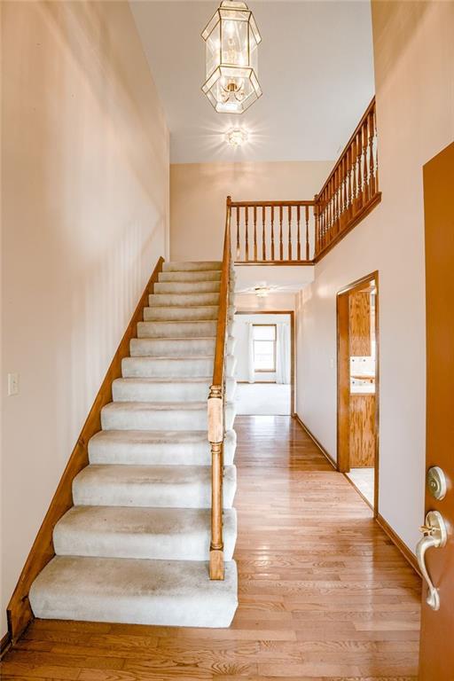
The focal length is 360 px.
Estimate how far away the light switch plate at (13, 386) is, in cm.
178.2
